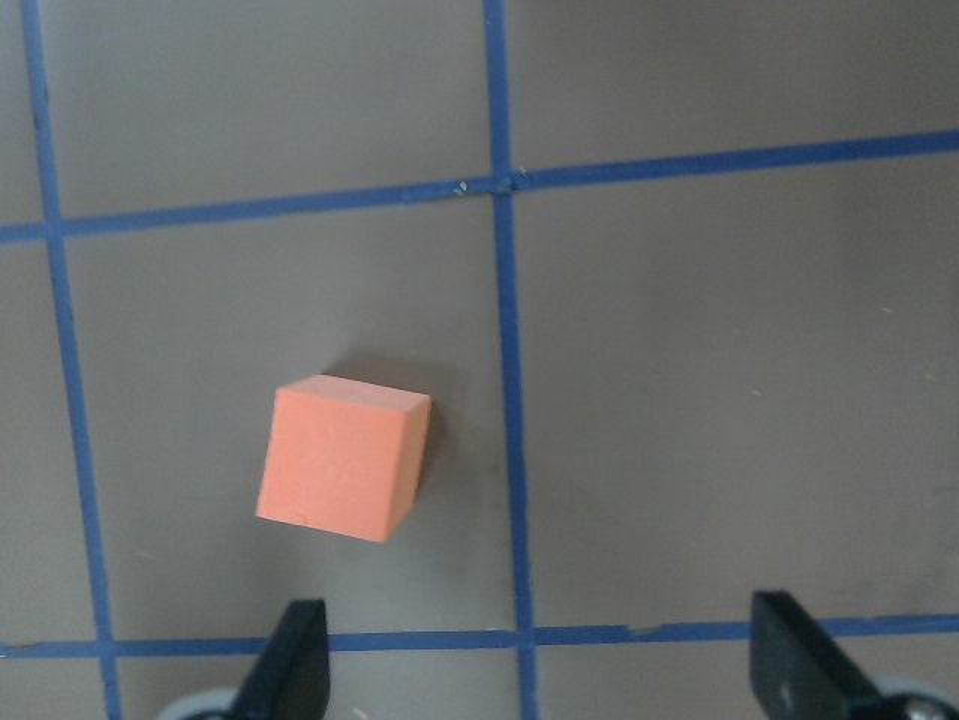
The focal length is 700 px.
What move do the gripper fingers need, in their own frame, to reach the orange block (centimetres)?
7.3 centimeters to the left; 0.9 centimeters up; 14.8 centimeters forward
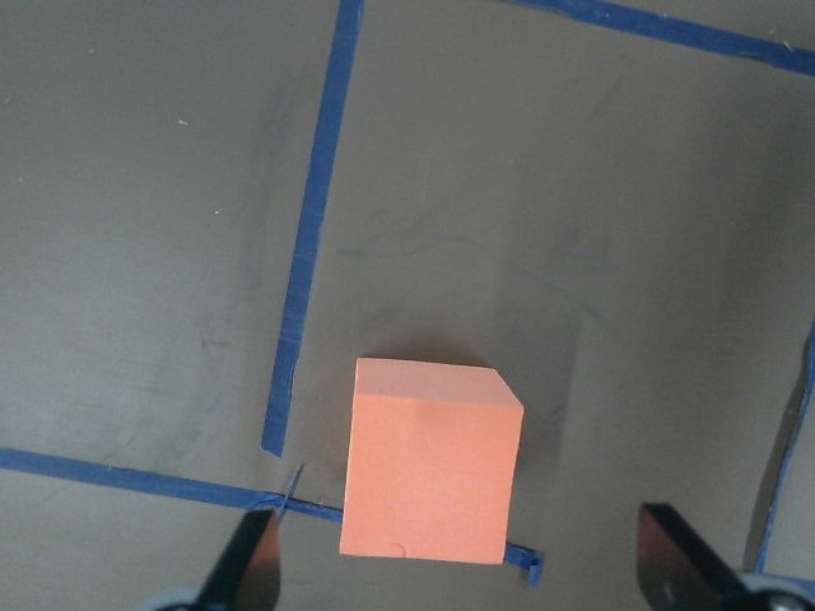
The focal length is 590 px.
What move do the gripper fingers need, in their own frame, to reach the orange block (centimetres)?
0.4 centimeters to the left; 1.0 centimeters up; 5.0 centimeters forward
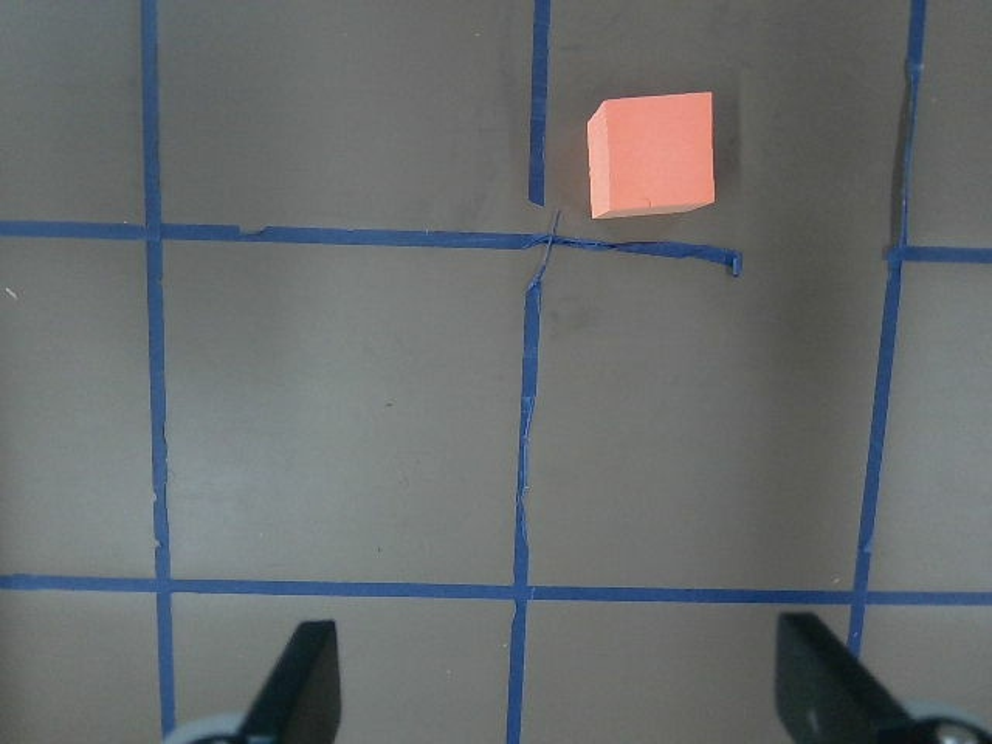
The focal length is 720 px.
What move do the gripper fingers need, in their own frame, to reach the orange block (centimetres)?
7.1 centimeters to the right; 16.2 centimeters up; 25.8 centimeters forward
